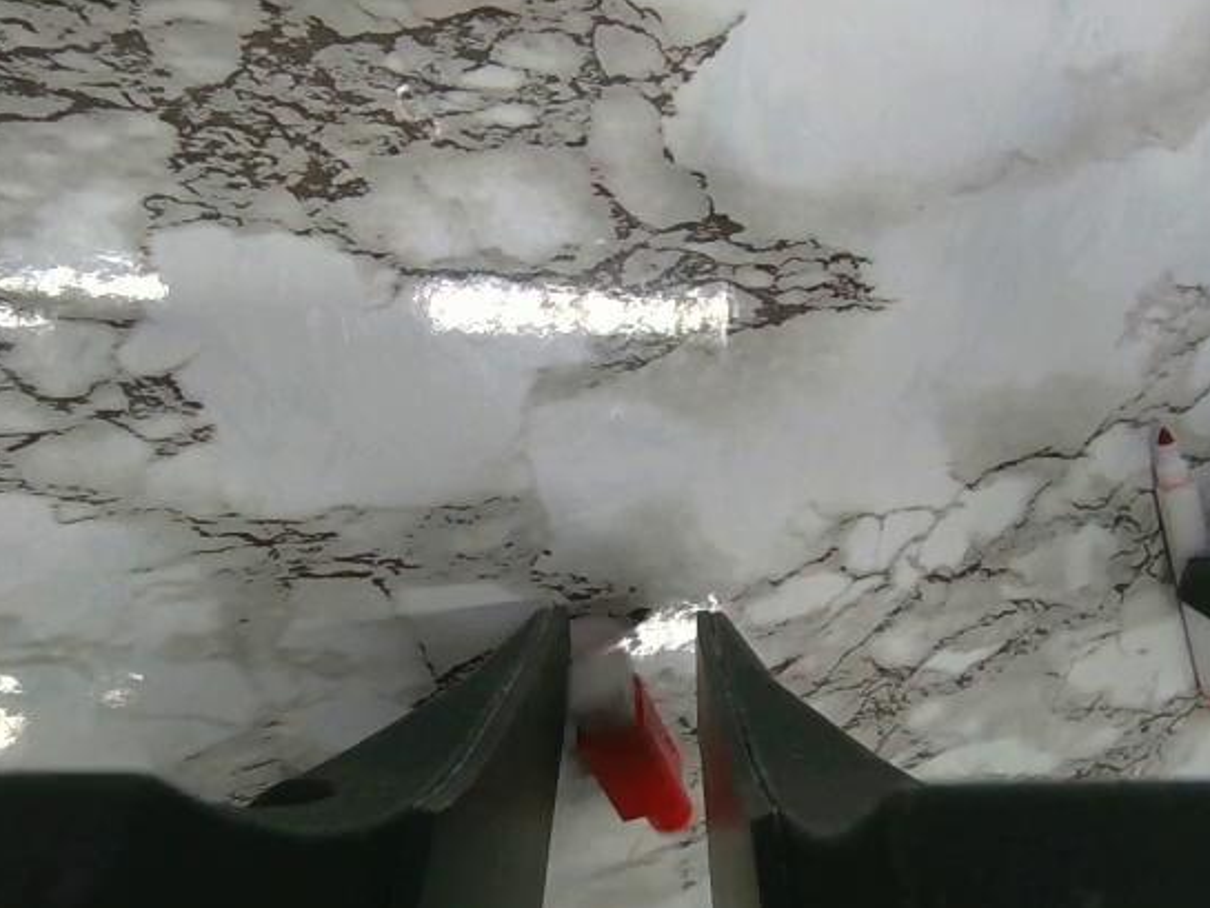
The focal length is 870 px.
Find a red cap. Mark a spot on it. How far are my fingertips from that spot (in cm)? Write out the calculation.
Where the fingertips would meet: pixel (630, 633), depth ~ 14.9 cm
Red cap: pixel (633, 758), depth ~ 15.4 cm
Ahead = object depth - fingertip depth = 15.4 - 14.9 = 0.5 cm
Right of the fingertips ~ 0.0 cm
Down from the fingertips ~ 2.3 cm
Distance = sqrt(ahead**2 + right**2 + down**2) = sqrt(0.5**2 + 0.0**2 + 2.3**2) = 2.4 cm
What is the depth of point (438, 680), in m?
0.145
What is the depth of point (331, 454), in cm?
13.1
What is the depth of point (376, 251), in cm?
12.9
